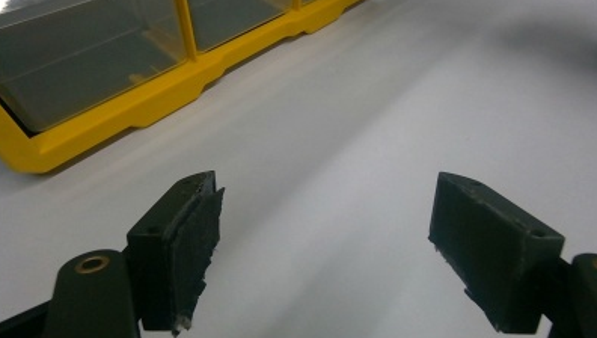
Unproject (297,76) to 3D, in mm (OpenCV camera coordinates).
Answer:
(-1, -83, 294)

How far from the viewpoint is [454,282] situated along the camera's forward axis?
18.7 centimetres

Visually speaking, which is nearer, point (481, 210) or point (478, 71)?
point (481, 210)

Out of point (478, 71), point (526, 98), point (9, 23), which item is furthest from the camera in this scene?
point (478, 71)

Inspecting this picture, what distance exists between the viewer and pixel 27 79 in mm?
182

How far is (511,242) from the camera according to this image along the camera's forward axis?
7.2cm

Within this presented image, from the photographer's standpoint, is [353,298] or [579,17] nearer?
[353,298]

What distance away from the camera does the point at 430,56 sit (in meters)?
0.328

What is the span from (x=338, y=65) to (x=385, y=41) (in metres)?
0.071

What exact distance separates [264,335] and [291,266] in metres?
0.039

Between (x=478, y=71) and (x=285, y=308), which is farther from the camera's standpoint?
(x=478, y=71)

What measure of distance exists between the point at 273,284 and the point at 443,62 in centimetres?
27.2

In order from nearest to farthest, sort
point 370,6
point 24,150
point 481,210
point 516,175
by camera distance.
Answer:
point 481,210, point 24,150, point 516,175, point 370,6

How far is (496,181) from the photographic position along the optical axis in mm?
234

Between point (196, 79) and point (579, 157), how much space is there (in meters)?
0.305

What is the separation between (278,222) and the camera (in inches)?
8.01

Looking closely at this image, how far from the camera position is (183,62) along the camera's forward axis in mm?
252

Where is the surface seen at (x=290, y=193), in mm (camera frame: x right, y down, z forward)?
(-6, 17, 217)

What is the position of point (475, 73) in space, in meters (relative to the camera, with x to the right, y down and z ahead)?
(0.171, -0.092, 0.315)

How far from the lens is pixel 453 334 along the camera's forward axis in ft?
0.556

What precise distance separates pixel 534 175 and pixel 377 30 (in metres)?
0.209

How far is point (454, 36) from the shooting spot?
0.355 m

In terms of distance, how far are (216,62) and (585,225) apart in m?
0.288
